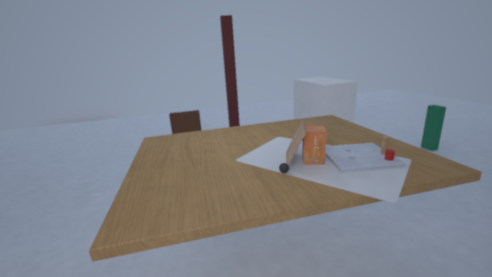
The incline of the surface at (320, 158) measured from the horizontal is 90 degrees.
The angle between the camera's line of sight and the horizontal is 19 degrees.
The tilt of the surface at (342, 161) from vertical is 90 degrees.
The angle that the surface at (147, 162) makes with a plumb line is 90 degrees.
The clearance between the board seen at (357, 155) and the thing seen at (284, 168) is 14.4 cm.
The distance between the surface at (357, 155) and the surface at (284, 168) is 26.1 cm.
